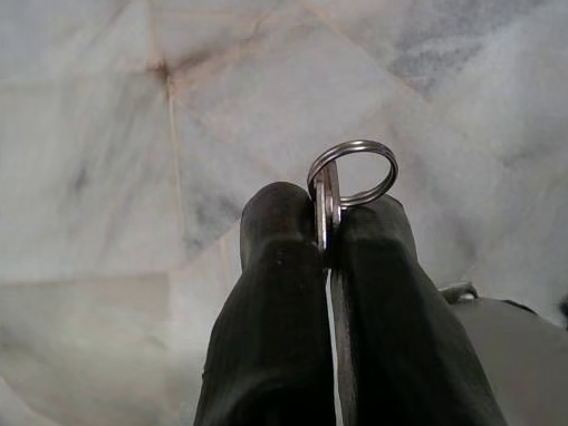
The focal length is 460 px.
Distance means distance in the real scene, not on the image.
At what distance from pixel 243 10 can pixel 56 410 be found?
28.84 inches

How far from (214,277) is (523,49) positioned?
580 millimetres

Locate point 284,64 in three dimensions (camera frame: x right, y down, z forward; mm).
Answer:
(0, -233, 702)

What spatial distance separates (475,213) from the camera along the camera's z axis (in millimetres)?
659

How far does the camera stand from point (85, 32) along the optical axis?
0.766 m

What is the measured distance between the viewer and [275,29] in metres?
0.705

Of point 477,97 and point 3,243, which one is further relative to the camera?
point 3,243

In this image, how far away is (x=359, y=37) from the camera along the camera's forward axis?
688 mm

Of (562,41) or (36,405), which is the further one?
(36,405)

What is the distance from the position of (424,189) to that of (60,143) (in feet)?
1.962

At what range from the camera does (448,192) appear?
0.665m

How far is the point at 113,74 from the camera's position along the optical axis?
29.45 inches

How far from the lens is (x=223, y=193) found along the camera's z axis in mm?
714

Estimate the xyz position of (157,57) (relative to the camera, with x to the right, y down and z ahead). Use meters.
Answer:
(-0.205, -0.253, 0.733)

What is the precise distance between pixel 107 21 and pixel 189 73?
0.177 meters

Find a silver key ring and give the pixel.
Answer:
(359, 168)

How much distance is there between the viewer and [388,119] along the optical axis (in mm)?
679
